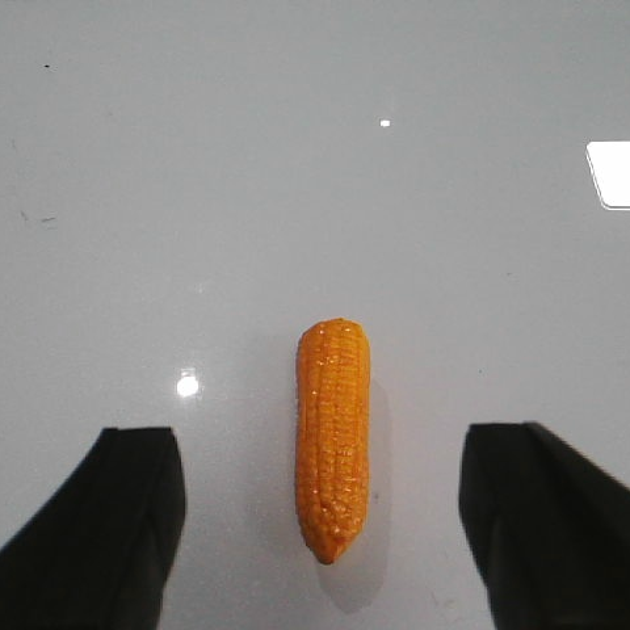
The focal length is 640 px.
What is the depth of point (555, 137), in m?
0.540
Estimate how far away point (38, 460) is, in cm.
38.2
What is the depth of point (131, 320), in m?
0.444
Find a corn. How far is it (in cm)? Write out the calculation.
Pixel: (334, 360)
Edges: (331, 562), (333, 321)
Size in pixels = √((333 - 331)² + (562 - 321)²) = 241 px
Actual size ≈ 13.1 cm
Depth = focal length × actual size / size in pixels = 640 × 13.1 / 241 = 34.8 cm
